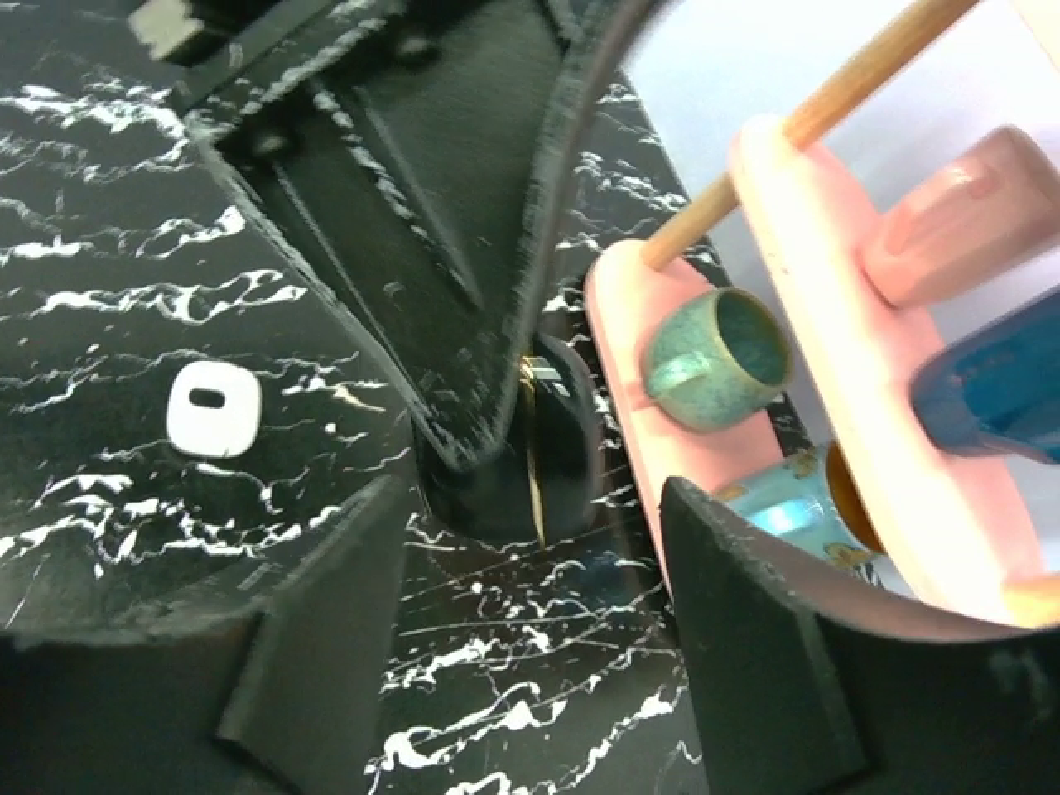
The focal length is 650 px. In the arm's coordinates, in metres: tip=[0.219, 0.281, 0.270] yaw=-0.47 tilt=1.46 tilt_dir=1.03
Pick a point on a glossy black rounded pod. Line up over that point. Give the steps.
Glossy black rounded pod: pixel (527, 492)
Spot straight below the gripper: (528, 488)
Offset right in the picture ≈ 0.000 m
Offset up in the picture ≈ -0.001 m
Picture right, in the arm's axes = (cos(yaw), sin(yaw)) = (cos(-0.47), sin(-0.47)) = (0.892, -0.453)
Picture up, in the arm's axes = (-sin(yaw), cos(yaw)) = (0.453, 0.892)
Move = offset right · picture right + offset up · picture up = 0.000 · (0.892, -0.453) + (-0.001) · (0.453, 0.892) = (0.000, -0.001) m
Target = tip + move = (0.219, 0.281) + (0.000, -0.001) = (0.219, 0.280) m
Length of the move = √(0.000² + (-0.001)²) = 0.001 m
Already lined up (within 0.02 m)? 0.001 < 0.02, so yes
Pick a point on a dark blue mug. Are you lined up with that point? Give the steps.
Dark blue mug: pixel (984, 398)
Spot straight below the gripper: (528, 488)
Offset right in the picture ≈ 0.317 m
Offset up in the picture ≈ 0.138 m
Picture right, in the arm's axes = (cos(yaw), sin(yaw)) = (cos(-0.47), sin(-0.47)) = (0.892, -0.453)
Picture up, in the arm's axes = (-sin(yaw), cos(yaw)) = (0.453, 0.892)
Move = offset right · picture right + offset up · picture up = 0.317 · (0.892, -0.453) + 0.138 · (0.453, 0.892) = (0.345, -0.021) m
Target = tip + move = (0.219, 0.281) + (0.345, -0.021) = (0.564, 0.260) m
Length of the move = √(0.345² + (-0.021)²) = 0.346 m
Lined up (within 0.02 m)? 0.346 ≥ 0.02, so no
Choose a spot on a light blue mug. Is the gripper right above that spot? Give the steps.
Light blue mug: pixel (716, 365)
Spot straight below the gripper: (528, 488)
Offset right in the picture ≈ 0.244 m
Offset up in the picture ≈ 0.213 m
Picture right, in the arm's axes = (cos(yaw), sin(yaw)) = (cos(-0.47), sin(-0.47)) = (0.892, -0.453)
Picture up, in the arm's axes = (-sin(yaw), cos(yaw)) = (0.453, 0.892)
Move = offset right · picture right + offset up · picture up = 0.244 · (0.892, -0.453) + 0.213 · (0.453, 0.892) = (0.314, 0.079) m
Target = tip + move = (0.219, 0.281) + (0.314, 0.079) = (0.533, 0.360) m
Length of the move = √(0.314² + 0.079²) = 0.324 m
Lined up (within 0.02 m)? 0.324 ≥ 0.02, so no
